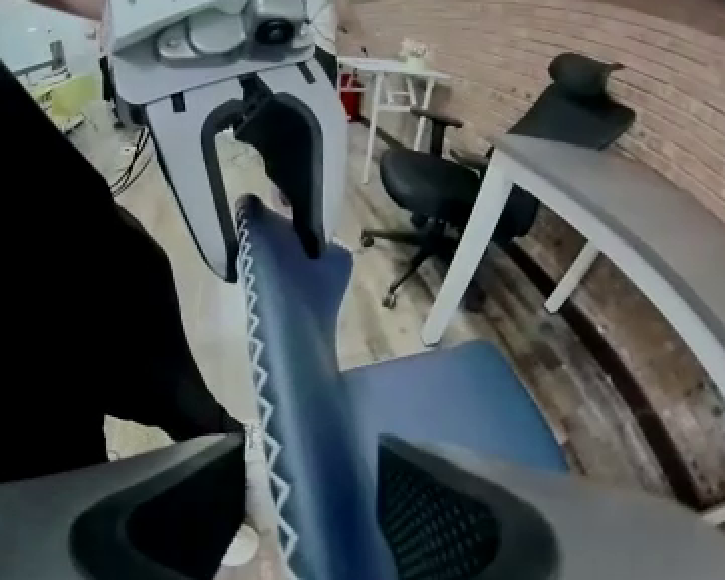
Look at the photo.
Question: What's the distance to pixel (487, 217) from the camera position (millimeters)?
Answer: 737 millimeters

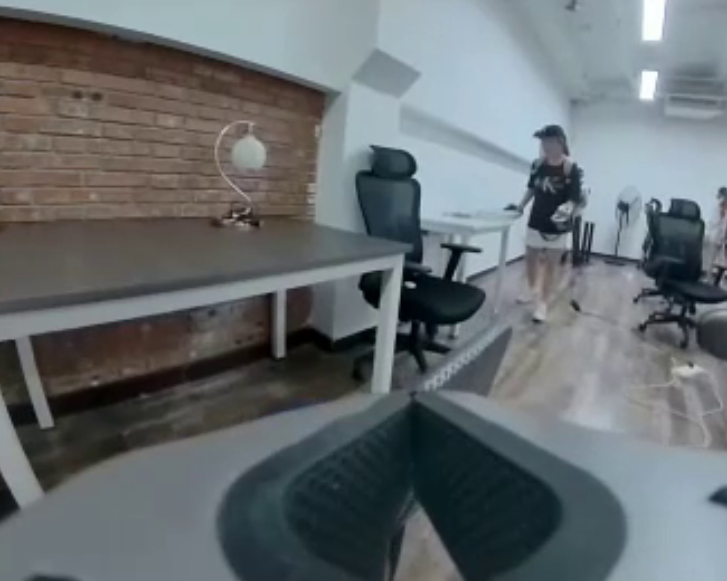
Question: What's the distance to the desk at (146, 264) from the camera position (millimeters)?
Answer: 650 millimeters

